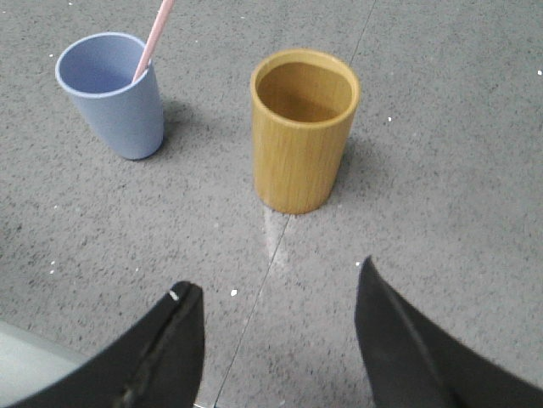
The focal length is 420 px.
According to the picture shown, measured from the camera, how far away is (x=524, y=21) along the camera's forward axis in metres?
0.56

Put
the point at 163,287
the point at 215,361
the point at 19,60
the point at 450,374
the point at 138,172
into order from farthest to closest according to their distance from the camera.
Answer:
the point at 19,60 > the point at 138,172 > the point at 163,287 > the point at 215,361 > the point at 450,374

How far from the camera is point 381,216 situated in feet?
1.32

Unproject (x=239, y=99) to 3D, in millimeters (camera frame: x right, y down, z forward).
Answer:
(-34, -108, 480)

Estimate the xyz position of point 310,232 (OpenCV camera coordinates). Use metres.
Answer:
(0.040, 0.036, 0.392)

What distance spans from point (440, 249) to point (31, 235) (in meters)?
0.38

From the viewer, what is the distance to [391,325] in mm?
87

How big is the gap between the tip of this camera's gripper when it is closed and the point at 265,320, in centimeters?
24.4

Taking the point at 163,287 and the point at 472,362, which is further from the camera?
the point at 163,287

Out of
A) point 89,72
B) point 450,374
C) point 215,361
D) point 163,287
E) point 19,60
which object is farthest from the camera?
point 19,60

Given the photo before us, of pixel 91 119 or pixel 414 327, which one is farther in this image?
pixel 91 119

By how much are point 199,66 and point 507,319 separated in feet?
1.36

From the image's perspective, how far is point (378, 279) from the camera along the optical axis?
0.11 meters

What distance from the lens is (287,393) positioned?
0.32 meters

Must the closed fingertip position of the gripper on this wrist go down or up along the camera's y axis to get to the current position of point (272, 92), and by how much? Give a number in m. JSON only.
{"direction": "up", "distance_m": 0.117}

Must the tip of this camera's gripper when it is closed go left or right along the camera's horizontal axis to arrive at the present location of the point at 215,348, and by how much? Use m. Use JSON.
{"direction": "left", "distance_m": 0.046}

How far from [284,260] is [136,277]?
13.1 centimetres

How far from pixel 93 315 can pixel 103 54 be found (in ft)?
0.76

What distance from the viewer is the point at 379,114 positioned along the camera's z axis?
18.55 inches

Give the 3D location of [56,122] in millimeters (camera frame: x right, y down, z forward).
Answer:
(-231, -77, 457)

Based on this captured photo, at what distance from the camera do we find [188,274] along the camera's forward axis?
0.37m

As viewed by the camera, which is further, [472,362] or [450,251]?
[450,251]

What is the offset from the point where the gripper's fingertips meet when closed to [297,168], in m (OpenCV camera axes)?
(0.020, -0.052, 0.214)

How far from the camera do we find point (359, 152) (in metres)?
0.44

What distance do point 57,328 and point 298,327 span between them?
0.20 metres

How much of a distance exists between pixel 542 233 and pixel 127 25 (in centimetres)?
52.9

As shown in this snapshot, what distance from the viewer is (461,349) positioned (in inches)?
3.01
